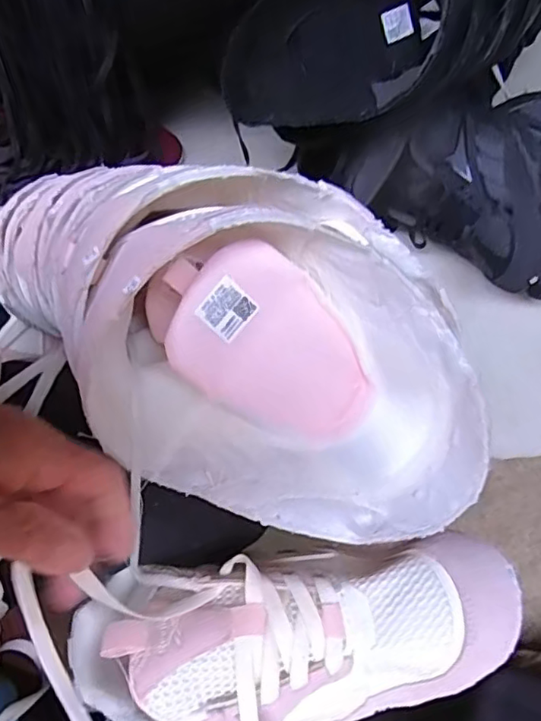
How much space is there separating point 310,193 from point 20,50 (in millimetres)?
516

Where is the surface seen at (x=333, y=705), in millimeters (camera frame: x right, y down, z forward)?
(31, 168, 277)

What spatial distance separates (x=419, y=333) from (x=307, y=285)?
61mm

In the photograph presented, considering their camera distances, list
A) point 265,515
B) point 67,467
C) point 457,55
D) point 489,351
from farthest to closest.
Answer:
point 489,351 → point 457,55 → point 265,515 → point 67,467

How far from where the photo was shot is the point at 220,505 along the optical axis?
299 mm

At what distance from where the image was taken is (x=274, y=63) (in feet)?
2.037

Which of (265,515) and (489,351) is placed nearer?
(265,515)

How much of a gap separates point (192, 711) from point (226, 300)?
19.6 centimetres

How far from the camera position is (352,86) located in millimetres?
641

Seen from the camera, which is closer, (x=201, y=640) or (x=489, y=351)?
(x=201, y=640)

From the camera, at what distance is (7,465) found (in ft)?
0.700

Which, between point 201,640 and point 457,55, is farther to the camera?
point 457,55

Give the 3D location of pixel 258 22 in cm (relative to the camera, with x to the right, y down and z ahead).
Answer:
(-1.3, -32.3, 58.8)

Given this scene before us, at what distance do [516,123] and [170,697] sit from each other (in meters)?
0.633

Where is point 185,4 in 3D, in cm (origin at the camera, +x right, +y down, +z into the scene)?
(-8.1, -33.4, 57.6)

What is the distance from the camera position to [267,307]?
0.308 m

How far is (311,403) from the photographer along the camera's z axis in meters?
0.320

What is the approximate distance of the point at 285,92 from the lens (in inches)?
25.24

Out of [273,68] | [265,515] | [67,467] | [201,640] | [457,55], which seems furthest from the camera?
[273,68]

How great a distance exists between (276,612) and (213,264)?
174 mm

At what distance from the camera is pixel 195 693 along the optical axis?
0.258m

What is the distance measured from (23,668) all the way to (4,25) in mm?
625

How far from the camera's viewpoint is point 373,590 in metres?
0.273
